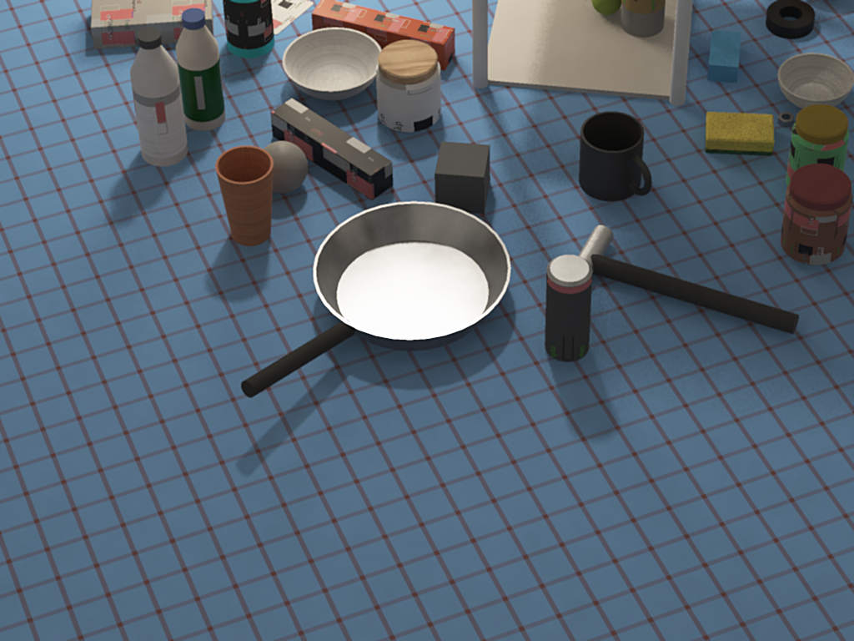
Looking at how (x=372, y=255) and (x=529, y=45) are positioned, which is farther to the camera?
(x=529, y=45)

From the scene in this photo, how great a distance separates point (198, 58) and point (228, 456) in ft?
1.939

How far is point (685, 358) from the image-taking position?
2.729m

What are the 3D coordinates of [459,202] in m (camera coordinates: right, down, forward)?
(0.042, -0.150, 2.905)

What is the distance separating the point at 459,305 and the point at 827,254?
0.458 metres

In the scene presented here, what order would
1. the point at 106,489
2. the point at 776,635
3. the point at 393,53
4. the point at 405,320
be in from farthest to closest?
1. the point at 393,53
2. the point at 405,320
3. the point at 106,489
4. the point at 776,635

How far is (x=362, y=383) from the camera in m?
2.711

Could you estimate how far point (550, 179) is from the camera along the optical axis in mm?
2957

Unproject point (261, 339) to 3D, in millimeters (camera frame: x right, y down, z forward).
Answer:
(-200, 23, 2766)

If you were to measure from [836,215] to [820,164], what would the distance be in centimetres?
7.4

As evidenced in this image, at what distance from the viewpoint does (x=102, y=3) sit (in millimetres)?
3174

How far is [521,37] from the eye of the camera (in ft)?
10.348

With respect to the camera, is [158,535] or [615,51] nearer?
[158,535]

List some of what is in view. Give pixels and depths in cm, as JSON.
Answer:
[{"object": "pan", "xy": [401, 282], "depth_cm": 282.4}, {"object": "jar", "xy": [816, 214], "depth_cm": 277.2}]

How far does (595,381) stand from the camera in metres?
2.706

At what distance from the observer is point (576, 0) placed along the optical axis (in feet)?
10.529

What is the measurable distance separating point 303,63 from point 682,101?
1.690 feet

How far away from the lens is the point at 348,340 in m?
2.762
